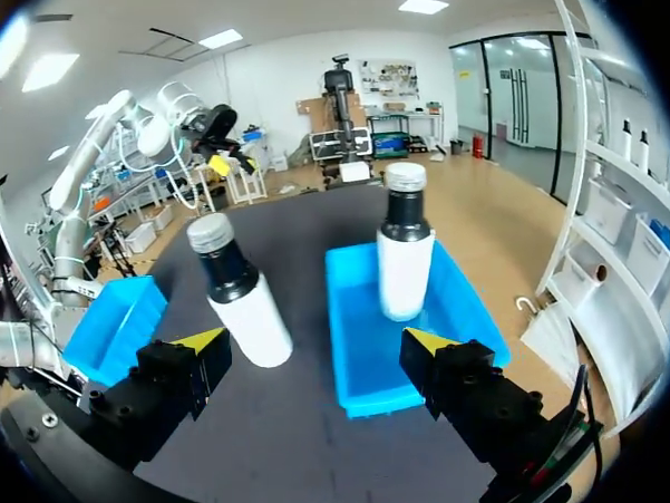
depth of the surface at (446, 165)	3134 mm
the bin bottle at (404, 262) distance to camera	248 mm
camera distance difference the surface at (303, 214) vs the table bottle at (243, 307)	408 mm
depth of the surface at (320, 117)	3440 mm
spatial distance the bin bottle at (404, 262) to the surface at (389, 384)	141 mm
